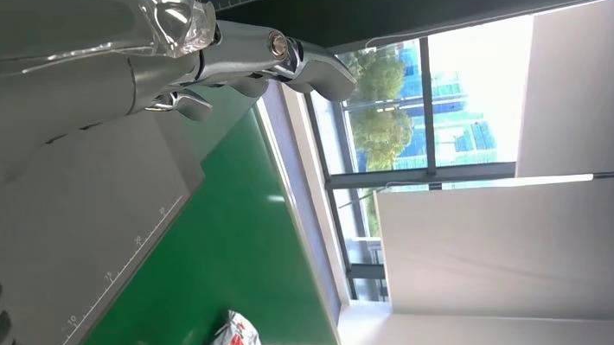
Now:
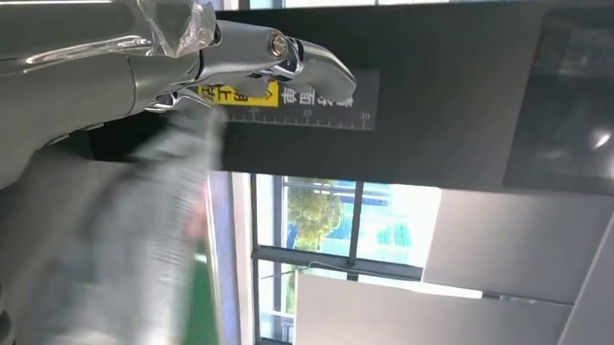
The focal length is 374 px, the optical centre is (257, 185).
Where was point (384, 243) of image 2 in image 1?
[464, 150]
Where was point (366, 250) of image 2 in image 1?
[445, 159]
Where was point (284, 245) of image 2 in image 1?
[356, 170]
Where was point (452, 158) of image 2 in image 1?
out of view
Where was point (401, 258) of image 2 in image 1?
[487, 159]
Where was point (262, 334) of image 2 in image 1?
[351, 260]
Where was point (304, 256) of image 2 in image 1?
[379, 176]
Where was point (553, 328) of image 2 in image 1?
out of view
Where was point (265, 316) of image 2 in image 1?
[350, 244]
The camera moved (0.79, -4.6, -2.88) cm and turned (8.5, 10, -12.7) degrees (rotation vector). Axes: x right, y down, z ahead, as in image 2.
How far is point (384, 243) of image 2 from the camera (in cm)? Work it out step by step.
Same point in image 1: (464, 150)
Lens distortion: small
With the camera's turn undone = (464, 150) rotated by (-8.5, -10, 12.7) degrees = (383, 242)
Shift in x = 383 - 384 = -1 px, too small to triangulate
Depth by eye ≈ 279.4 cm
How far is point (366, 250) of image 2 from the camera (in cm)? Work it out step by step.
Same point in image 1: (445, 159)
Lens distortion: small
With the camera's turn undone = (445, 159) rotated by (-8.5, -10, 12.7) degrees = (366, 247)
Shift in y = 247 - 250 = -3 px, too small to triangulate
Depth by eye ≈ 285.9 cm
